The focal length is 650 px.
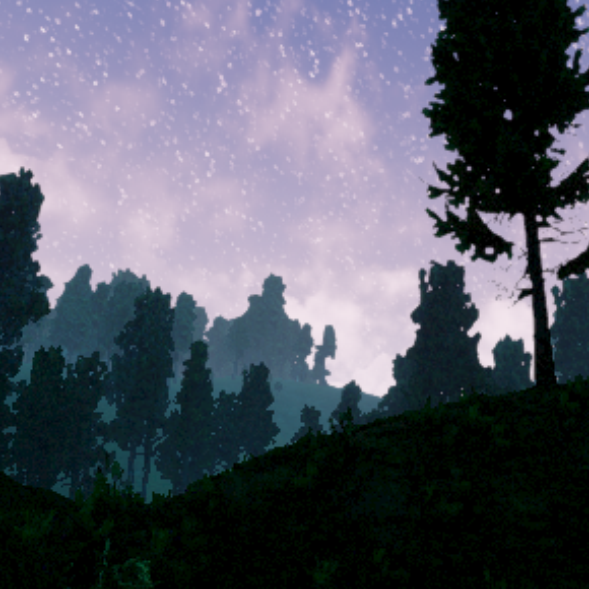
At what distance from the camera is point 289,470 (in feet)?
36.1

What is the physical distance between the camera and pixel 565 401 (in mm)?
10736

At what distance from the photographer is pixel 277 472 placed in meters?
11.0

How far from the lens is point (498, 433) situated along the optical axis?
999 cm

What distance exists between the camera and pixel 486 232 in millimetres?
15962

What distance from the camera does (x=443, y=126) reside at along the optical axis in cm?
1695

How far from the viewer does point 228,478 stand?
1154 centimetres

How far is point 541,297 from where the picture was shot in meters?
15.4
